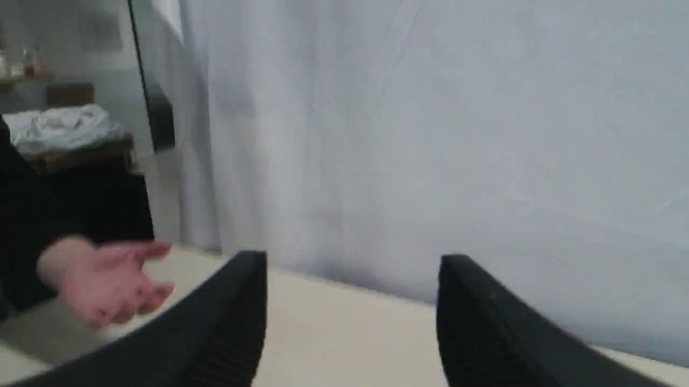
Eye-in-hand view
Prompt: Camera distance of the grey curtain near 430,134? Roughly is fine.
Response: About 0.71 m

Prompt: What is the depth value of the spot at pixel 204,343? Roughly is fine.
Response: About 0.07 m

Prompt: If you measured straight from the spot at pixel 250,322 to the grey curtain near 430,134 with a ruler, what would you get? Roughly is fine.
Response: About 0.64 m

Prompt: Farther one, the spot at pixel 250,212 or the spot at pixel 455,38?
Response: The spot at pixel 250,212

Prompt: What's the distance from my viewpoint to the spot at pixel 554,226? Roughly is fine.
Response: About 0.65 m

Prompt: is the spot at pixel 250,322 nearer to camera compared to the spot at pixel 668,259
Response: Yes

